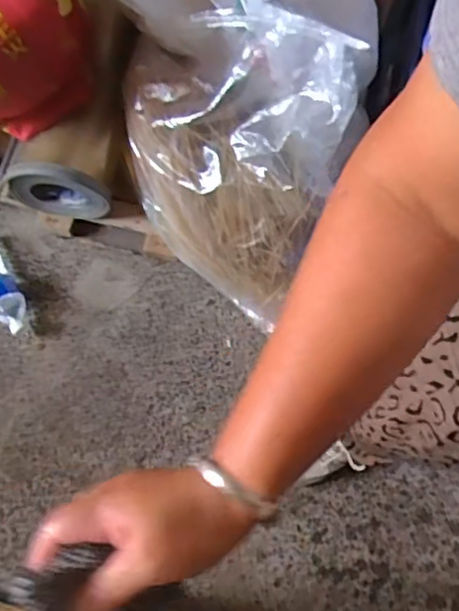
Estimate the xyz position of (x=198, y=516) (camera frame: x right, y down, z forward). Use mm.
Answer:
(-16, 108, 313)

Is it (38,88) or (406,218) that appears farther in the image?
(38,88)

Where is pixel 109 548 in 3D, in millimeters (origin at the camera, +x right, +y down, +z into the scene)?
(-64, 129, 326)

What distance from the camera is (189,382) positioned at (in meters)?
1.113

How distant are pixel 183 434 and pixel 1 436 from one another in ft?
1.064

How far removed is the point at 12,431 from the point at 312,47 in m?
0.823

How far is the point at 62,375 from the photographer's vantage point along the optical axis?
1.107m

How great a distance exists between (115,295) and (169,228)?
0.231 metres

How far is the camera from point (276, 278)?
38.87 inches

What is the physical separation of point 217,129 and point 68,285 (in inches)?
18.92

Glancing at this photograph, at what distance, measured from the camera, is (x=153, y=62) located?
3.082ft

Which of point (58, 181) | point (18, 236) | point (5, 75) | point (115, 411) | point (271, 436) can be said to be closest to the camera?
point (271, 436)

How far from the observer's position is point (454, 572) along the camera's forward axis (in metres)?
1.031

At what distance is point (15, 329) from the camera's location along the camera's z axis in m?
1.094

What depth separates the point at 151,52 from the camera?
97.8cm

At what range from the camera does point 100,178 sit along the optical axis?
3.589 ft

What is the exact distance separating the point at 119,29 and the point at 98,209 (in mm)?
312

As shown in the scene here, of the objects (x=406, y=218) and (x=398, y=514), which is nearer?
(x=406, y=218)

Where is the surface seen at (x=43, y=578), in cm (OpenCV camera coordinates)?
(-9.5, 13.8, 31.2)

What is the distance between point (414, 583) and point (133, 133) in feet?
2.923

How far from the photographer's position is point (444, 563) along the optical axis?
103.5 cm

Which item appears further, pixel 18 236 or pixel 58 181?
pixel 18 236

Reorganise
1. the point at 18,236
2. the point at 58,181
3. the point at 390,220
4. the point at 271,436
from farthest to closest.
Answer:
the point at 18,236
the point at 58,181
the point at 271,436
the point at 390,220
